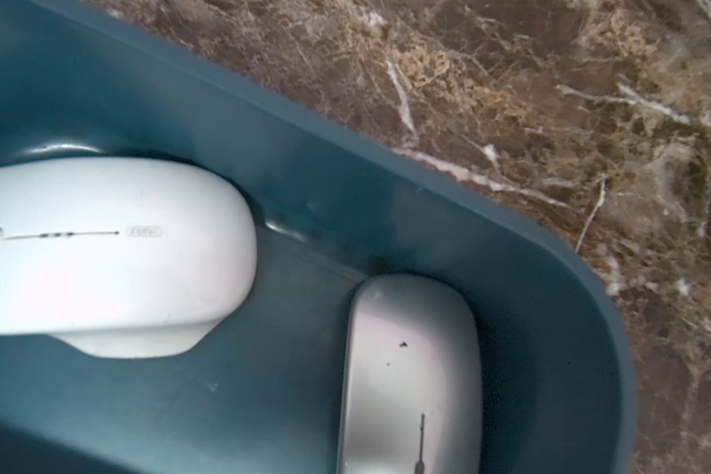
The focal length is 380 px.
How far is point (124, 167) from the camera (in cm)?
13.2
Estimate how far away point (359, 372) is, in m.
0.144
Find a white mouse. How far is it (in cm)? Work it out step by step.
Pixel: (98, 252)
Edges: (86, 352), (98, 157)
Apparent span = √((98 - 86)² + (352 - 157)²) = 195 px
Real span ≈ 6.6 cm
Distance from the camera = focal length × real span / apparent span = 380 × 6.6 / 195 = 12.9 cm
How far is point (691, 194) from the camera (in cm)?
20.6
